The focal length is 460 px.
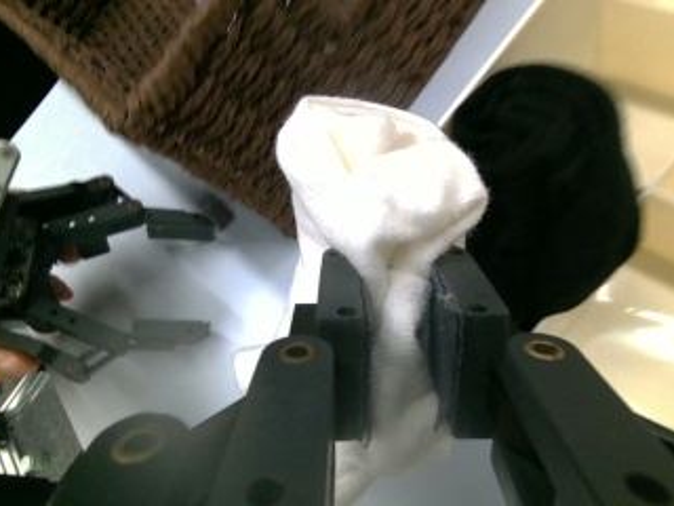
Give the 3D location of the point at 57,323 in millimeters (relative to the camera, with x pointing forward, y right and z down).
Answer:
(233, -140, 35)

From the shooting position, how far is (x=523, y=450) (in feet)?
0.216

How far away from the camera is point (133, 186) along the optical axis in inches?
13.90

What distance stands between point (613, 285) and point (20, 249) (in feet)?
0.913

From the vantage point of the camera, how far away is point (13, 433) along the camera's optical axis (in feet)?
4.615

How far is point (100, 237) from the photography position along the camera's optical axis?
0.867 ft

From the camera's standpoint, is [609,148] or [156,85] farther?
[156,85]

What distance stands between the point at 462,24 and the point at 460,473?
0.740 ft

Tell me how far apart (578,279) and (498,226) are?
0.090 ft

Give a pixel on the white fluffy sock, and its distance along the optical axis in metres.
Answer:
(380, 199), 0.081 metres

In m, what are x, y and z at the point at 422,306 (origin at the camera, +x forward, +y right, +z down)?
(0.090, 0.017, 0.011)

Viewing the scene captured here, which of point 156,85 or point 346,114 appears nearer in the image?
point 346,114

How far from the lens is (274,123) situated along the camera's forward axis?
0.665 ft

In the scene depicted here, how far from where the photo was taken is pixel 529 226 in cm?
13.4

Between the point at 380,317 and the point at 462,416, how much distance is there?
0.024 meters

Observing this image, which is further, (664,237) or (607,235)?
(664,237)

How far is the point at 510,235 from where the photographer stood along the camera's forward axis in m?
0.138

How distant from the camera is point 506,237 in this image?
139 mm
